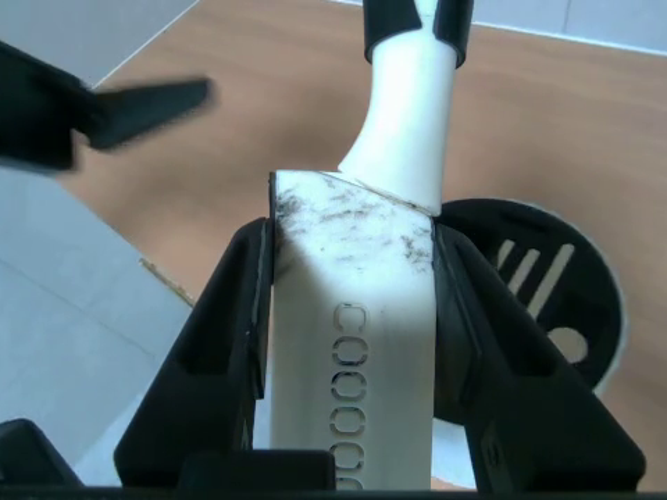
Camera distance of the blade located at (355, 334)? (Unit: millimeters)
Around 119 millimeters.
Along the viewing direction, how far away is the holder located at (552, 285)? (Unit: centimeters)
I'd say 26.0 centimeters.
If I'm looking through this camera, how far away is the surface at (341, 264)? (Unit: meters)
0.120 meters or so.
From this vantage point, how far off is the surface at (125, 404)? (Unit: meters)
Close to 1.419 meters.
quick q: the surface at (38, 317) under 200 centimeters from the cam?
Yes.
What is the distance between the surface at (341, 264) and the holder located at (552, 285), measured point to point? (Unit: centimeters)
~18.6 centimeters
